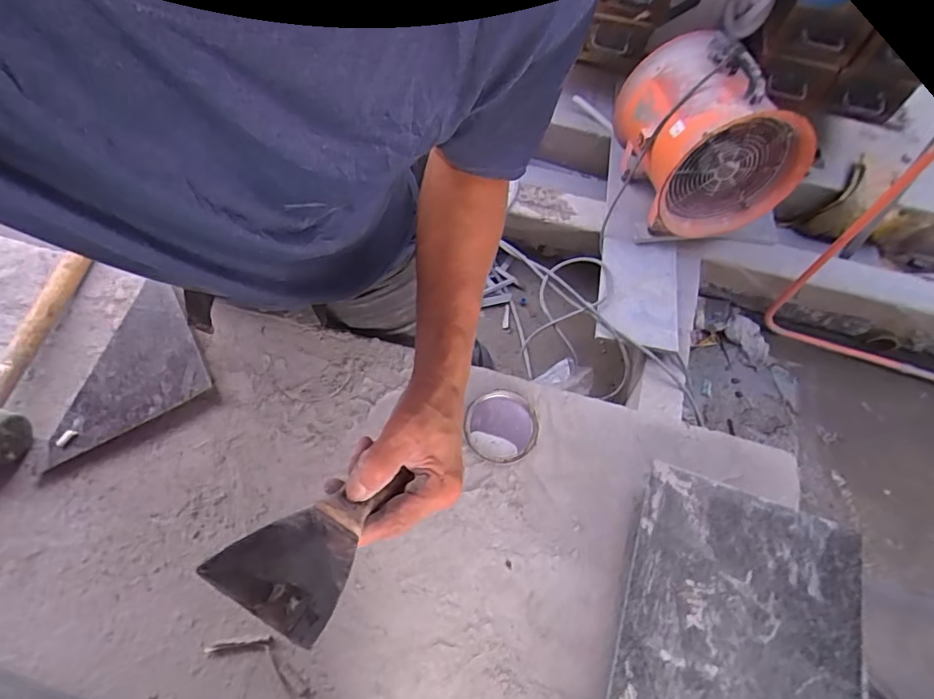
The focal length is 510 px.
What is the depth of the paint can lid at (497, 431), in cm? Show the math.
Opposite edges: (464, 426), (538, 426)
True size: about 9.0 cm
Size in the image = 538 - 464 = 74 px
Depth = focal length * true size / size in the image = 510 * 9.0 / 74 = 62.0 cm
